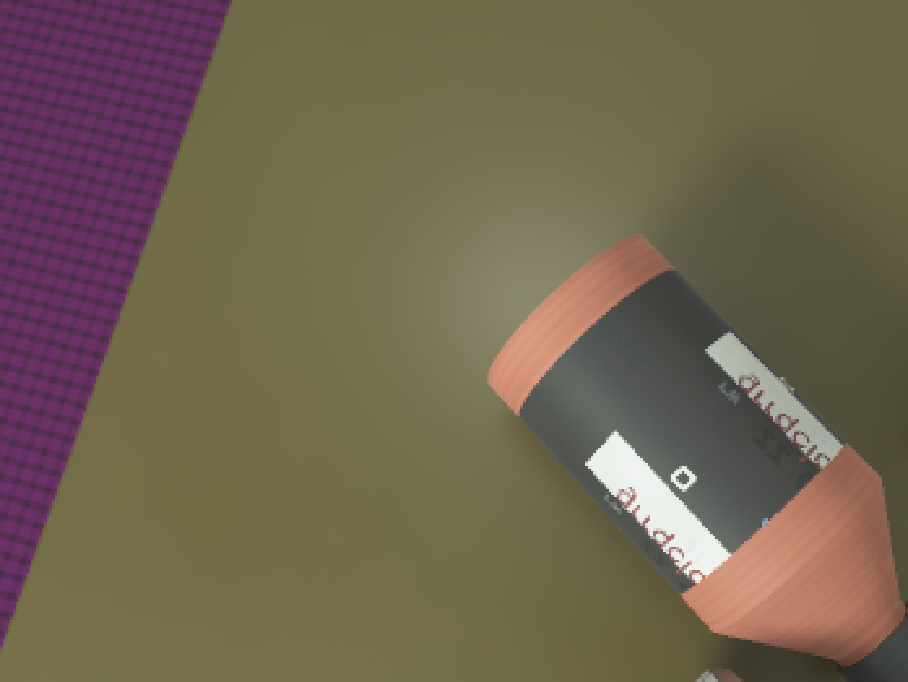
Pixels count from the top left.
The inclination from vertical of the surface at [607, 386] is 72 deg.
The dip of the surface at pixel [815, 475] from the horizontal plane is 27 deg.
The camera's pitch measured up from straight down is 15 deg.
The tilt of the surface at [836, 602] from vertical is 53 deg.
